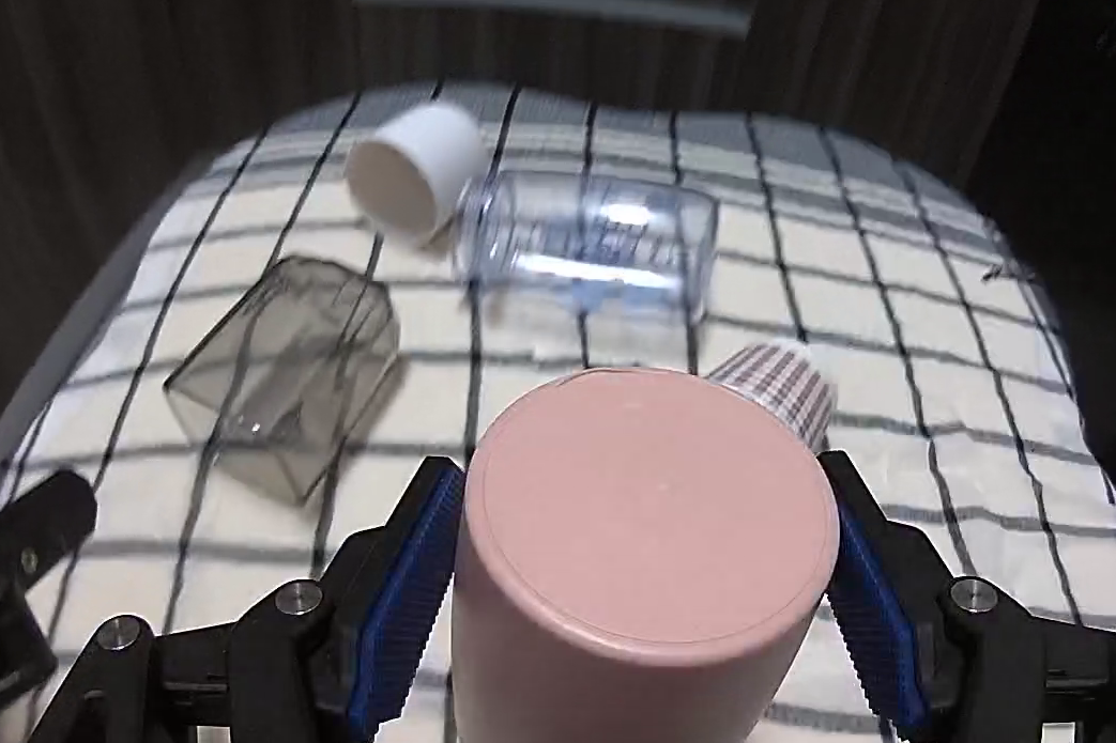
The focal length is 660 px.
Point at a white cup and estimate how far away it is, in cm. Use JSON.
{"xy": [407, 173], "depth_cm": 32.6}
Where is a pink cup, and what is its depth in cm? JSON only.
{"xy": [651, 530], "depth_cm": 8.9}
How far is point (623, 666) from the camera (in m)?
0.074
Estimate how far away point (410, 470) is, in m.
0.260
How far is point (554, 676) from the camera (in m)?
0.079
